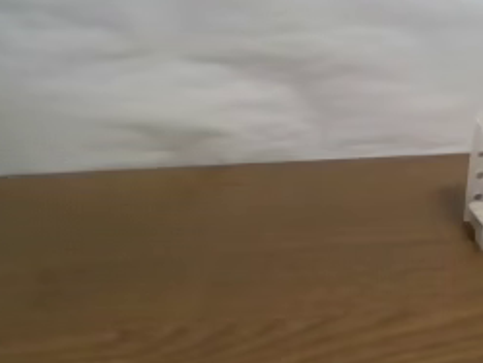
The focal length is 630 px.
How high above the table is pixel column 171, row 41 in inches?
4.8 inches
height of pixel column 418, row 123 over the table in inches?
1.3 inches
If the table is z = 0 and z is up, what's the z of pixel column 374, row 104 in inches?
2.2 inches
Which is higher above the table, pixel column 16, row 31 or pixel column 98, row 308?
Pixel column 16, row 31
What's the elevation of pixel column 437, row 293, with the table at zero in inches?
0.0 inches
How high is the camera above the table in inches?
9.9 inches
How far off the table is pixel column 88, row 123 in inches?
1.9 inches
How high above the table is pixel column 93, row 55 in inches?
4.4 inches
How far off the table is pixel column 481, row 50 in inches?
4.1 inches
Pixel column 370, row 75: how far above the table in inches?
3.3 inches
